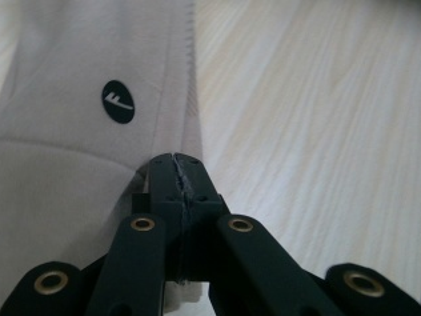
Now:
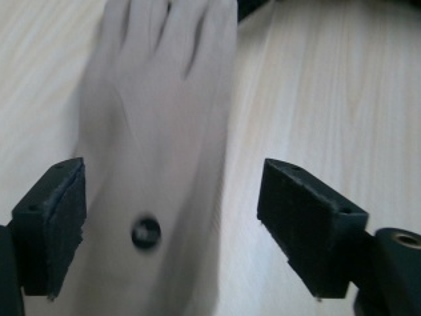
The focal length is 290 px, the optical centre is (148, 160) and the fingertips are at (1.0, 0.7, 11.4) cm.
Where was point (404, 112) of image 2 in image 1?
[393, 96]
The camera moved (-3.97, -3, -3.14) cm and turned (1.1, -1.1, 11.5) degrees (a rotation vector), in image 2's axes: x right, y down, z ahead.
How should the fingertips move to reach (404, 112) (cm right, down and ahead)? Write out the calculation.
Match in image 1: (393, 96)
Lens distortion: small
Without the rotation = (393, 96) rotated by (-1.1, 1.1, -11.5) degrees = (384, 52)
Parallax in y = 52 - 112 = -60 px
Pixels from centre = 52 - 160 = -108 px
Depth = (focal length * move down - pixels from centre * move ahead) / parallax = (290 * (-3) - (-108) * (-3.14)) / (-60) = (-870 - 339.12) / (-60) = -1209.12 / (-60) = 20.2 cm
Right of the camera ~ 18.0 cm
Down from the camera ~ -3.4 cm
Offset = (right, down, depth) - fingertips = (18.0, -3.4, 20.2) - (1.0, 0.7, 11.4) = (17.0, -4.1, 8.8) cm
Would closing now pinch that exact spot? no
